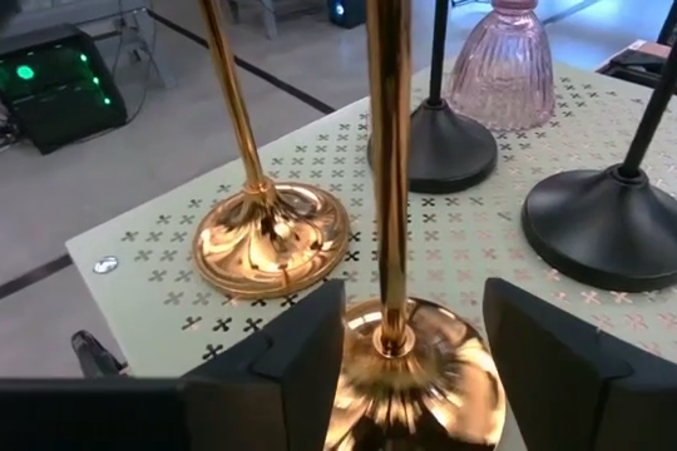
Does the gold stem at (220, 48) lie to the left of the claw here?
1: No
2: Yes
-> 2
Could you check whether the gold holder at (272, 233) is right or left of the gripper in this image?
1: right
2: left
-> 2
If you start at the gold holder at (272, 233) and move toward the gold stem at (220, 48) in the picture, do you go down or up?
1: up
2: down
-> 1
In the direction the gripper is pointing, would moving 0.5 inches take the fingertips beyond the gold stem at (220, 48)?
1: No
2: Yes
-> 1
